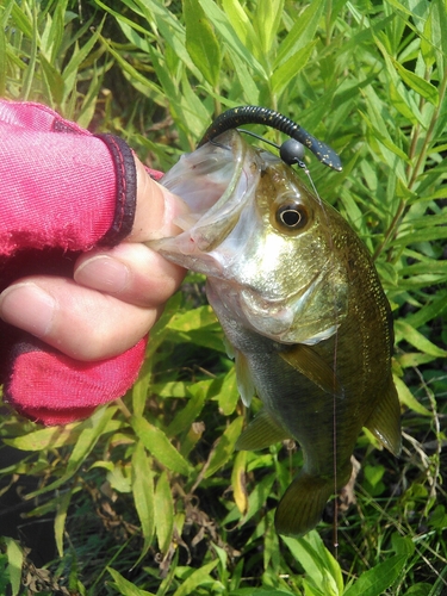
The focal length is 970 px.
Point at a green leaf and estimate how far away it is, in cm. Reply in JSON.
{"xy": [143, 495], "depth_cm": 50.9}
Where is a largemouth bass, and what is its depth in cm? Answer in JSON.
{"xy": [290, 312], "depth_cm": 40.0}
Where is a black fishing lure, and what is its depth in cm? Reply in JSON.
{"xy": [279, 125], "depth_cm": 36.1}
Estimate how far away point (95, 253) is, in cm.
36.9
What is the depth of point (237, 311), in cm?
39.9
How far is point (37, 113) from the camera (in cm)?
39.1
